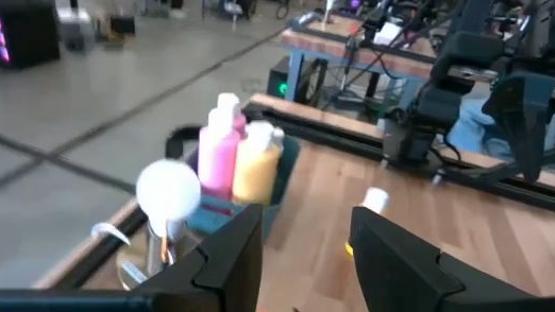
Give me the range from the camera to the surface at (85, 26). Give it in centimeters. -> I'd say 365.2 centimeters.
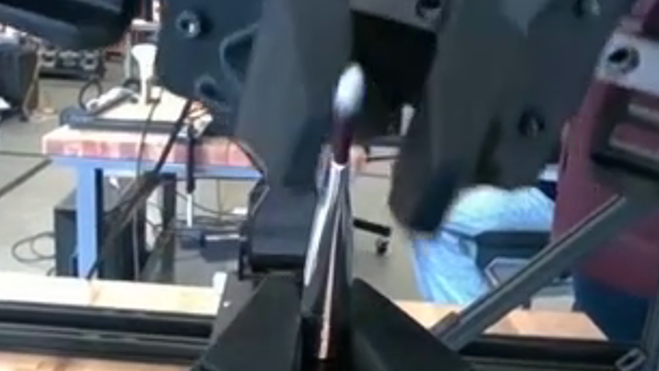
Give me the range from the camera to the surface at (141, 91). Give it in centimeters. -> I'd say 219.4 centimeters.
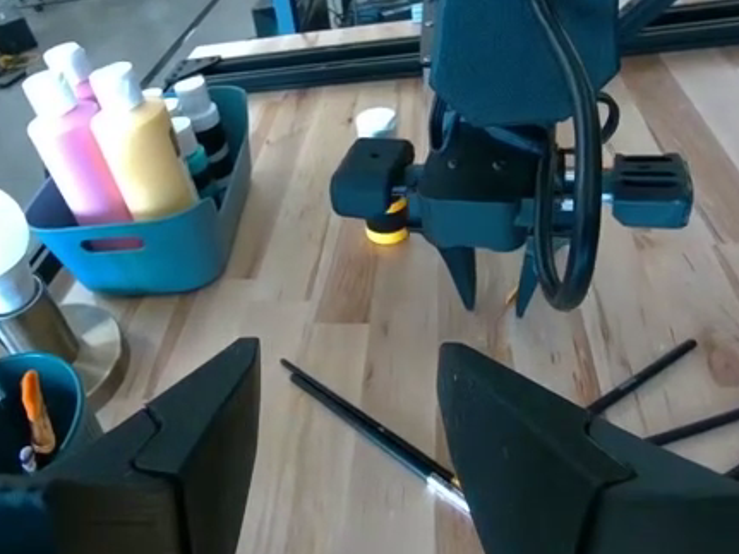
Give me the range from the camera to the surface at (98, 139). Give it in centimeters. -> I'd say 33.8 centimeters.
